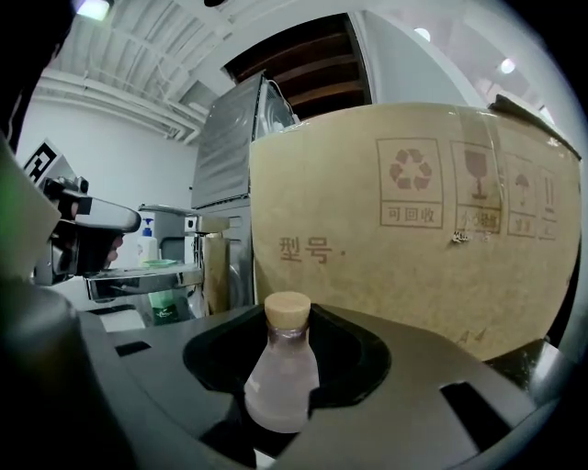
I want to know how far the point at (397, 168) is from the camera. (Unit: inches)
about 3.2in

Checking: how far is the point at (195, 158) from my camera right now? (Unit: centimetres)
about 184.9cm

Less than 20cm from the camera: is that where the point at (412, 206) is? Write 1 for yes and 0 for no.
1

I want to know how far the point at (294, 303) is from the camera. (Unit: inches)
about 3.6in

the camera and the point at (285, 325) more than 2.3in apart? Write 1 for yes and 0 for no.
1

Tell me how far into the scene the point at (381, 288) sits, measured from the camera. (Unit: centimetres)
about 9.6cm

